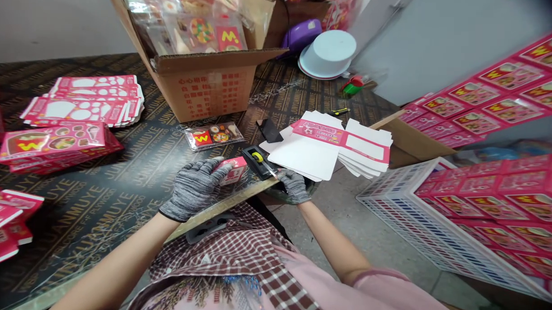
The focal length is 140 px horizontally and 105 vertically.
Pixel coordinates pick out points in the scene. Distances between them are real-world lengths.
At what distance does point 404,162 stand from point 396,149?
0.545ft

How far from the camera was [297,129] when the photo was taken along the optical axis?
25.47 inches

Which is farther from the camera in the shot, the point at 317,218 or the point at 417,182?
the point at 417,182

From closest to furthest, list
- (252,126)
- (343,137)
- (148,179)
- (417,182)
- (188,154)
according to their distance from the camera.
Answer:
(148,179)
(188,154)
(252,126)
(343,137)
(417,182)

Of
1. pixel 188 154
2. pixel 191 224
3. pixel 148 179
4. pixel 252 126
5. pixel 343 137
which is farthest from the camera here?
pixel 343 137

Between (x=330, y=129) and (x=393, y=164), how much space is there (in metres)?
1.263

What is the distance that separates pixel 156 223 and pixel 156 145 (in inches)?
15.13

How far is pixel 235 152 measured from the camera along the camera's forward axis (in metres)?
0.513

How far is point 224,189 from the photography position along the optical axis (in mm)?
435

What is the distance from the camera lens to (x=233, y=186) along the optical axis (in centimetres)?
44.7

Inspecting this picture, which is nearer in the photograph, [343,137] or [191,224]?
[191,224]

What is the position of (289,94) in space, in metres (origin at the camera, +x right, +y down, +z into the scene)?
(0.064, -0.423, 0.793)

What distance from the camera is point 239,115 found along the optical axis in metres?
0.613

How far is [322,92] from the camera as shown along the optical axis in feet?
2.905

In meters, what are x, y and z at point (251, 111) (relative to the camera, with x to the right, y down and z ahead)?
(-0.114, -0.265, 0.648)

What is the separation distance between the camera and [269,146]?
22.44 inches

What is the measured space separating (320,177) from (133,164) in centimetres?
61.4

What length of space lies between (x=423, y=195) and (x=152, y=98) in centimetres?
175.9

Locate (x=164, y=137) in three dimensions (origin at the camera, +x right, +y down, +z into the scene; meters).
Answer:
(-0.406, -0.086, 0.461)

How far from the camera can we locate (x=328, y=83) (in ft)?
3.162

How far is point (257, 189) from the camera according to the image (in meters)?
0.444

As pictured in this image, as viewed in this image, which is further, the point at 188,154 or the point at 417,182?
the point at 417,182

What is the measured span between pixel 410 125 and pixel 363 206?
90.6 centimetres
